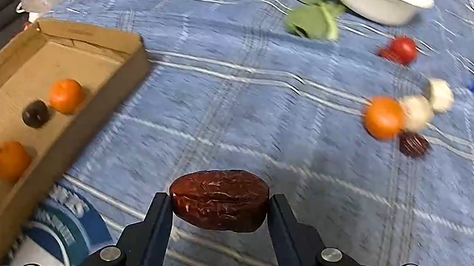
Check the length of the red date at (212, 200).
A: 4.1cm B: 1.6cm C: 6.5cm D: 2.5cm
A
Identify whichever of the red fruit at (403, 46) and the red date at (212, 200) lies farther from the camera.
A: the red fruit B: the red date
A
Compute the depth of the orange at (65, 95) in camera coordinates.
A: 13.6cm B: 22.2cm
B
